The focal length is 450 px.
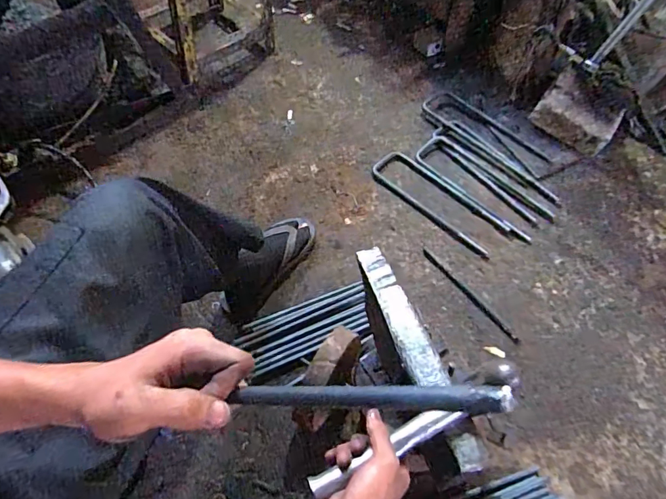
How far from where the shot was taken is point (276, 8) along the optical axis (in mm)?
1543

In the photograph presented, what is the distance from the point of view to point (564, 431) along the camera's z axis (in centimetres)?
86.1

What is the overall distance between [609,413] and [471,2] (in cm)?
109.6

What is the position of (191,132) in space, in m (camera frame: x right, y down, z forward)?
(-0.382, -0.315, 1.227)

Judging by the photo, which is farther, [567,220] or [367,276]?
[567,220]

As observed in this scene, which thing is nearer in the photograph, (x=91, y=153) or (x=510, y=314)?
(x=510, y=314)

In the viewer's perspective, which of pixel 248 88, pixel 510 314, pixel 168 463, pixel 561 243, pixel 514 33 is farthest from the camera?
pixel 248 88

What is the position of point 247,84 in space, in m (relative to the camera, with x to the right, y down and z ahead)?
(-0.249, -0.484, 1.332)

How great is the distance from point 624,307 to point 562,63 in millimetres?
648

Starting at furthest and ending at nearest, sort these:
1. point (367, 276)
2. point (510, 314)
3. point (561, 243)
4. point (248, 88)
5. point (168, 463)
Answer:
point (248, 88) > point (561, 243) > point (510, 314) > point (168, 463) > point (367, 276)

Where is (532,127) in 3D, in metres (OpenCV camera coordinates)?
(0.538, -0.329, 1.222)

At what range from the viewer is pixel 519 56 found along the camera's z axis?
1210mm

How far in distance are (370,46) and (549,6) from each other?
1.740 ft

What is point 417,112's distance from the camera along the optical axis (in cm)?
129.3

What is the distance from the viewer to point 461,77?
4.254 ft

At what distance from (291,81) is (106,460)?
3.873 feet

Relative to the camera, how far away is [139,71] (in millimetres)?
1273

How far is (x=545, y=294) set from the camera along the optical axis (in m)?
1.01

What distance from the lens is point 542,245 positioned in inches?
42.52

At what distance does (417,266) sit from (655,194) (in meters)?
0.68

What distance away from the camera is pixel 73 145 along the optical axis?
3.816ft

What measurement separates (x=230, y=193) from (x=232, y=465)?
0.62 metres

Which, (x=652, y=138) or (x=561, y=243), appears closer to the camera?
(x=561, y=243)
